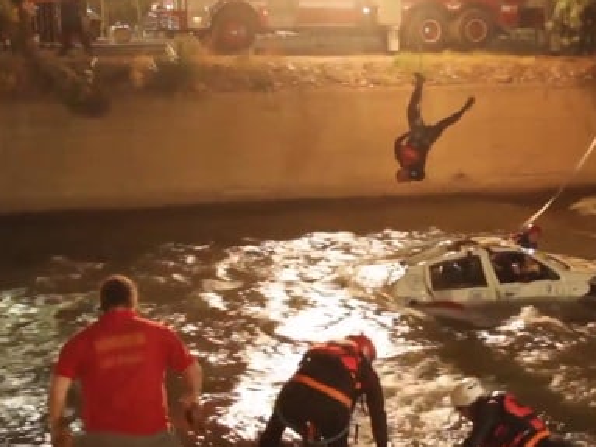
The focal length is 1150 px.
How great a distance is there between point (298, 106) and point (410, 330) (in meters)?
11.6

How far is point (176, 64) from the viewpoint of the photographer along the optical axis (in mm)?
25332

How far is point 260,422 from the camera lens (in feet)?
40.3

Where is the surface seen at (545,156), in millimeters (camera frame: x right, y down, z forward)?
(5740, -1551, 26723)

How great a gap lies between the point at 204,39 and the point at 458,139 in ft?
21.9

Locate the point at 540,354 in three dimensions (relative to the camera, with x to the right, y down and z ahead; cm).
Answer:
(298, 160, 1408)

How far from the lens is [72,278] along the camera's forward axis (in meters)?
19.5

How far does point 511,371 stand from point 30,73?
14.9 metres

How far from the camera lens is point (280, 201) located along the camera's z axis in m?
25.7

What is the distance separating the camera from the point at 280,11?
28.2m

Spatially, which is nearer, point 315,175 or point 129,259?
point 129,259

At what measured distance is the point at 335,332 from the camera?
51.0 ft

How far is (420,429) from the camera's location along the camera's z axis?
11801 mm

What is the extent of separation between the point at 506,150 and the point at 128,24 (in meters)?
19.6

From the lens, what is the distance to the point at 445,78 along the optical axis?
26288 mm

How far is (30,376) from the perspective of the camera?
46.5ft

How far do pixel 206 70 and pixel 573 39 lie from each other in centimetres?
983

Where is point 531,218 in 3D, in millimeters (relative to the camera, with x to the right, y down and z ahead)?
(4819, -96, 23755)

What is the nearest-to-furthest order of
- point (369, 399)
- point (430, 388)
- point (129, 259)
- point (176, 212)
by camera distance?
point (369, 399) → point (430, 388) → point (129, 259) → point (176, 212)

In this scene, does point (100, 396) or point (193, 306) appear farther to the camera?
point (193, 306)

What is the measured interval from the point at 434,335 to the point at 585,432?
3.59 metres

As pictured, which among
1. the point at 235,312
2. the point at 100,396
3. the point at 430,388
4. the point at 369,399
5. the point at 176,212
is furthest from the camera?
the point at 176,212

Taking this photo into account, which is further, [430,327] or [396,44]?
[396,44]
